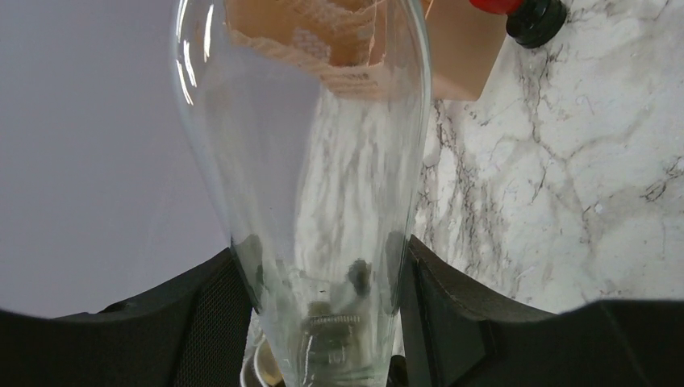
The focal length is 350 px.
Compared with point (560, 110), is point (160, 30) closer to the camera?
No
Camera distance of point (513, 110) (inches)? No need to be exact. Digits only.
12
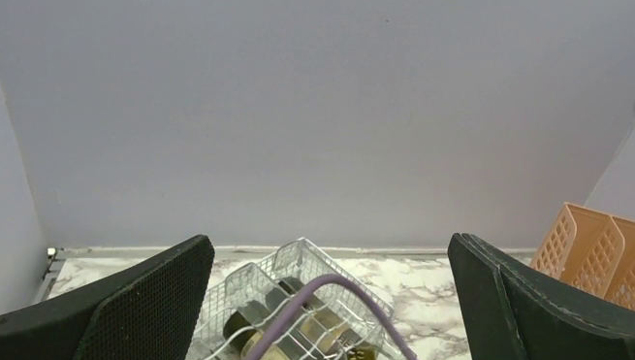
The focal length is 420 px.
Compared with point (483, 278), is point (446, 265) closer to the camera?
No
Camera distance of point (588, 21) (inches)? No need to be exact. Digits only.
29
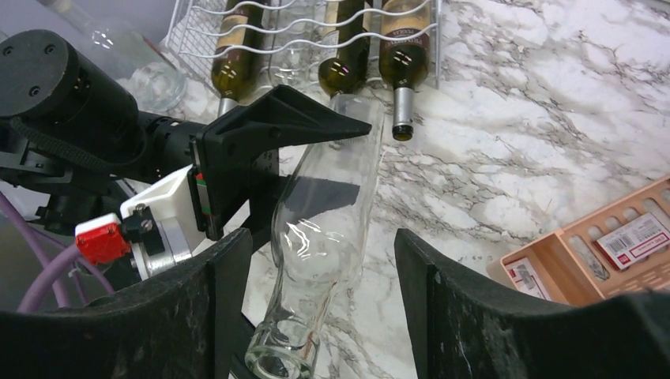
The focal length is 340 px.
Compared with point (187, 185), is point (257, 209) closer to the camera?
No
Camera distance of point (35, 110) (inches)? No need to be exact. Digits only.
7
